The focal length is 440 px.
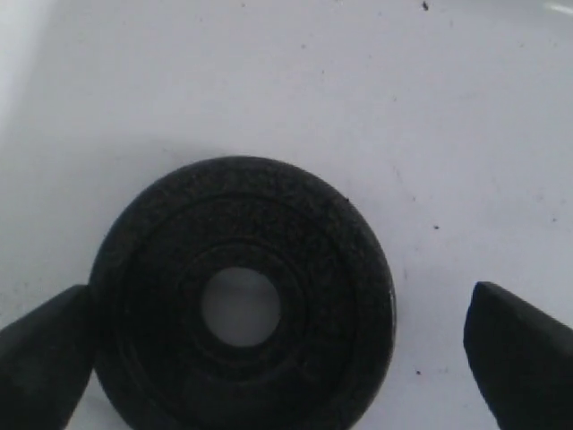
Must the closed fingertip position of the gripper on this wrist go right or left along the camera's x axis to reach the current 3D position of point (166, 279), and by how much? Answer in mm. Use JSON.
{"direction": "left", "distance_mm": 35}

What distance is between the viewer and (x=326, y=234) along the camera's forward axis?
0.420 ft

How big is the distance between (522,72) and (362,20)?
0.180 ft

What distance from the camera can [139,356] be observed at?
0.426 ft

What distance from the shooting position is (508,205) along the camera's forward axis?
0.142 m

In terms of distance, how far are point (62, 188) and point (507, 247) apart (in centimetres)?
14.8

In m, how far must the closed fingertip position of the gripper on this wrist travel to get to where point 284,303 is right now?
0.010

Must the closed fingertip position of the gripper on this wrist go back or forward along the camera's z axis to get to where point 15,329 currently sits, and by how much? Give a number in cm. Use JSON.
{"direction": "back", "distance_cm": 2.9}

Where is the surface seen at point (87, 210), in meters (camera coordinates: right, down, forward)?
(-0.067, 0.005, 0.150)

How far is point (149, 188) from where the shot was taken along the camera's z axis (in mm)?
133

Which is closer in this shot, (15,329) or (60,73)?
(15,329)

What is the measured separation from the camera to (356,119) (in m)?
0.147

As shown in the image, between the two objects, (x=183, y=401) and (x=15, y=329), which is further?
(x=183, y=401)

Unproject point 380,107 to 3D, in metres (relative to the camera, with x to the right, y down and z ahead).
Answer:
(0.032, -0.029, 0.147)

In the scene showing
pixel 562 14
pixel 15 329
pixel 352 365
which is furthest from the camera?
pixel 562 14

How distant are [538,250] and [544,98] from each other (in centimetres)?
4.9

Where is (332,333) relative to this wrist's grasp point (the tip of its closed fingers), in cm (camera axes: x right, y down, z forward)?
(1.4, 0.7, 0.6)

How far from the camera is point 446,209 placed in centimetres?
14.3

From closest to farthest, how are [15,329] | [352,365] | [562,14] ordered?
[15,329] → [352,365] → [562,14]

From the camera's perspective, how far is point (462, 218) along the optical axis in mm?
142

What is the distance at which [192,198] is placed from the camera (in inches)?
5.15

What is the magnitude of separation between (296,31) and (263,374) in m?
0.110

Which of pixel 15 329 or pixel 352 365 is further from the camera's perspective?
pixel 352 365

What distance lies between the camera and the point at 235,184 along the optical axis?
13.0cm

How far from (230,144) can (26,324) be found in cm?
8.0

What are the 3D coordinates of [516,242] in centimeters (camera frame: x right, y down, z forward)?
(7.3, 1.5, 14.1)

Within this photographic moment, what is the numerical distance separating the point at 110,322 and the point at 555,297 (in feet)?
0.443
